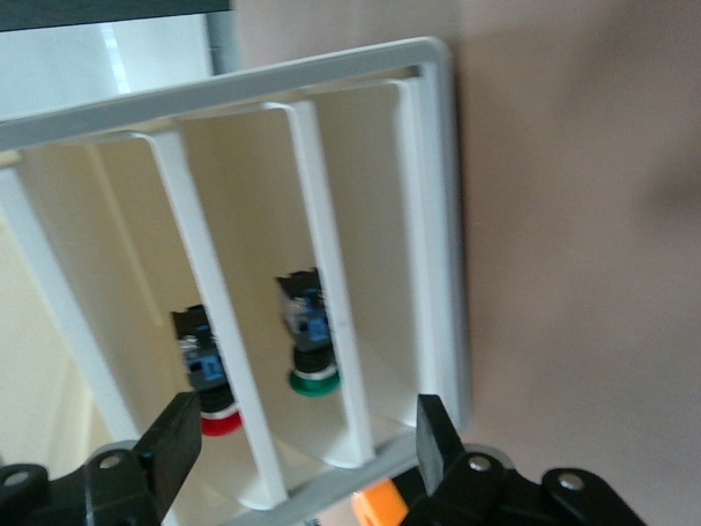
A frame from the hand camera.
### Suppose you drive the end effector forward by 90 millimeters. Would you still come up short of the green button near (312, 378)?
yes

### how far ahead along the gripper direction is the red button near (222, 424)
around 107 millimeters

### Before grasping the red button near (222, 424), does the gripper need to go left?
yes

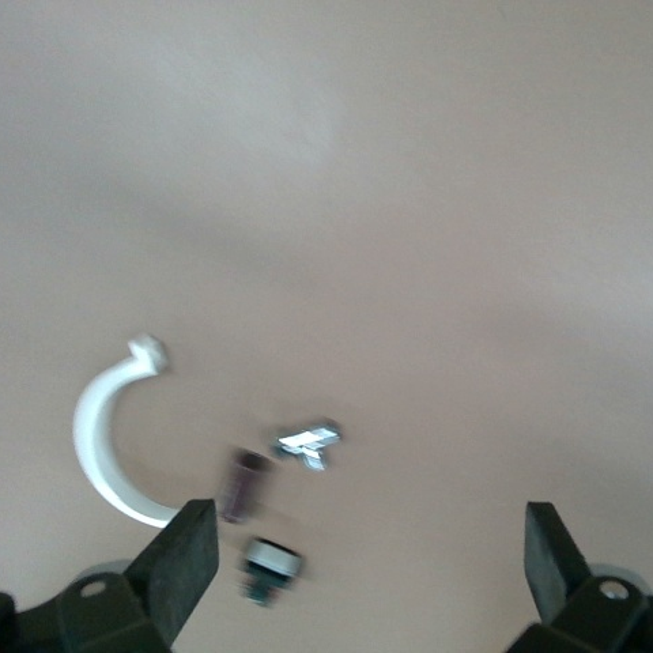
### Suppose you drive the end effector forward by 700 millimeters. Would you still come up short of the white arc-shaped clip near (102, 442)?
no

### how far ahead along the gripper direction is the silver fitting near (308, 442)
around 303 millimeters

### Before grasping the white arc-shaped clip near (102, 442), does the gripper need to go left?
yes

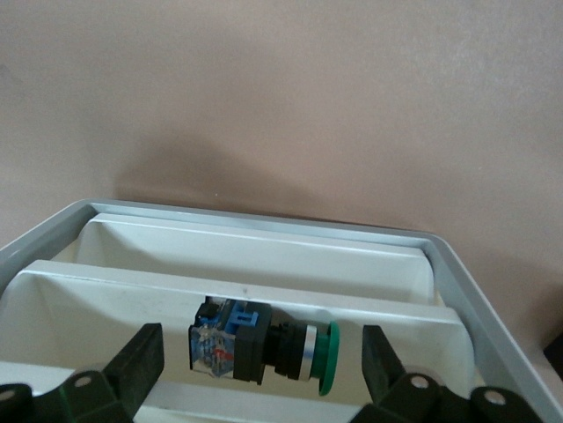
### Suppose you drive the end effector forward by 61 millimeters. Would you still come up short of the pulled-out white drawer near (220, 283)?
no

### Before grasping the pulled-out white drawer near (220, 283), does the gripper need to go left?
yes

